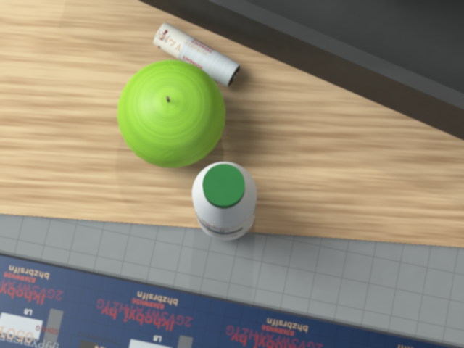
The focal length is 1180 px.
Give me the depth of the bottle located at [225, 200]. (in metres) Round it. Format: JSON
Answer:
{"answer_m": 0.83}
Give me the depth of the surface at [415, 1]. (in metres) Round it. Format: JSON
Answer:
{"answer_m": 0.97}
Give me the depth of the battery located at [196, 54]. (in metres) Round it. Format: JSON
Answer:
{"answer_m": 0.94}
